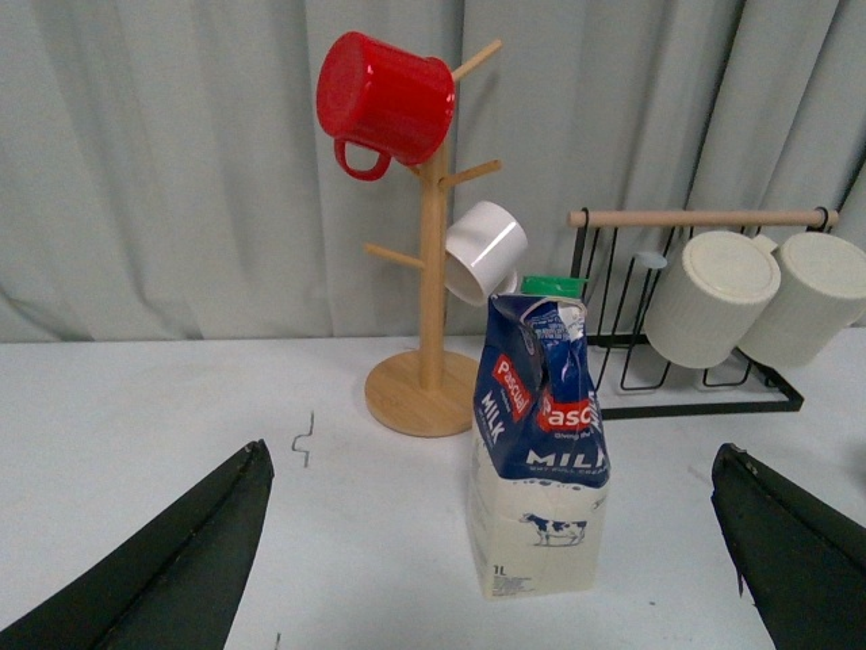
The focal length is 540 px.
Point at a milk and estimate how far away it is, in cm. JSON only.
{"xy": [540, 462], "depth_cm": 28.8}
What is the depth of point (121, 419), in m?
0.489
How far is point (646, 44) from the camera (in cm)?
45.2
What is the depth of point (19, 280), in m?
0.542
